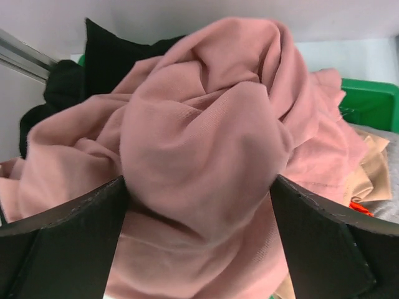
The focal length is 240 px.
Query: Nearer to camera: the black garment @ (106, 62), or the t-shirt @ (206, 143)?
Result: Pretty sure it's the t-shirt.
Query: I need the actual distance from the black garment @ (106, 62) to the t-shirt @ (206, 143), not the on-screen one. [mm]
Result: They're about 108 mm apart.
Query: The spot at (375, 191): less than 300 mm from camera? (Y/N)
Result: Y
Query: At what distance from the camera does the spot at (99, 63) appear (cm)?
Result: The depth is 17.5 cm.
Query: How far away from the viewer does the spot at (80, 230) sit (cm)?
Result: Somewhere near 9.0 cm.
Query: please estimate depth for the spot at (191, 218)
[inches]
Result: Roughly 4.9 in from the viewpoint.
